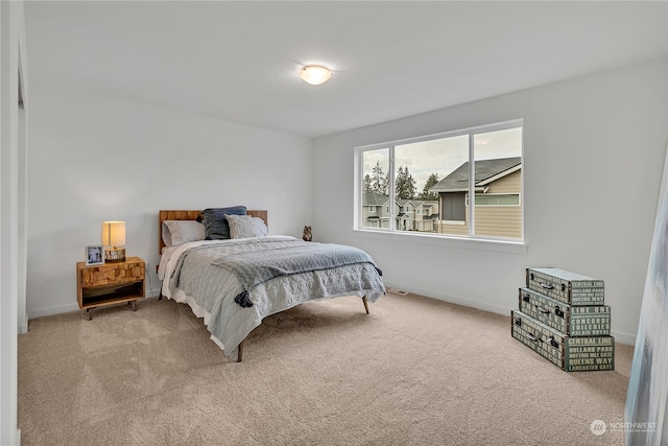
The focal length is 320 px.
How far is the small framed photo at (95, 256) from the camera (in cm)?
330.5
